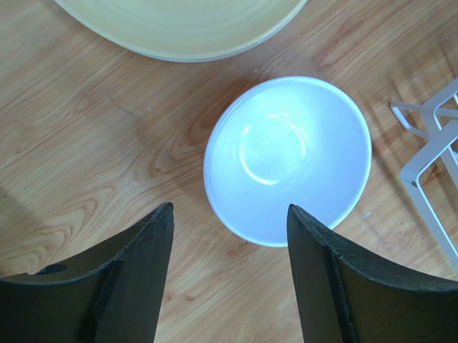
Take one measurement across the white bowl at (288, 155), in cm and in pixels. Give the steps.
True span ~ 11.5 cm
Edges: (206, 190), (367, 129)
Apparent span = sqrt((367 - 206)**2 + (190 - 129)**2) = 172 px
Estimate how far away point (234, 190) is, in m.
0.236
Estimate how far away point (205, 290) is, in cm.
28.8
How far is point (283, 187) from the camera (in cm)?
25.0
